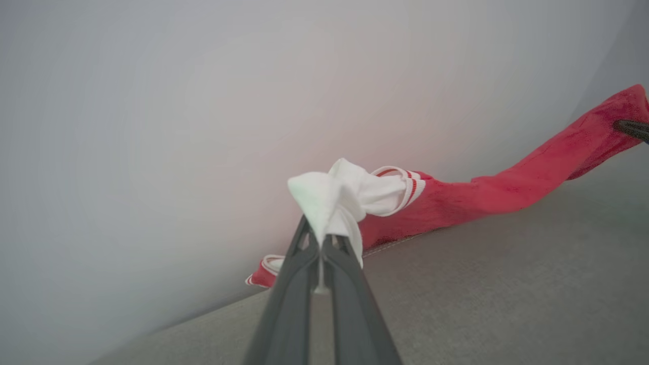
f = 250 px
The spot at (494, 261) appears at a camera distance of 26 cm.
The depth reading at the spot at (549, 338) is 19 cm.
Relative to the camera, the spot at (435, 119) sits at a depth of 32 cm.
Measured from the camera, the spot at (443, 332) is 21 cm away.
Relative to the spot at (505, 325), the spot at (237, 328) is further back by 5 cm.
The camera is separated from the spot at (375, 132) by 31 cm.
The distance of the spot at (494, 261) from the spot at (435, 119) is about 18 cm.
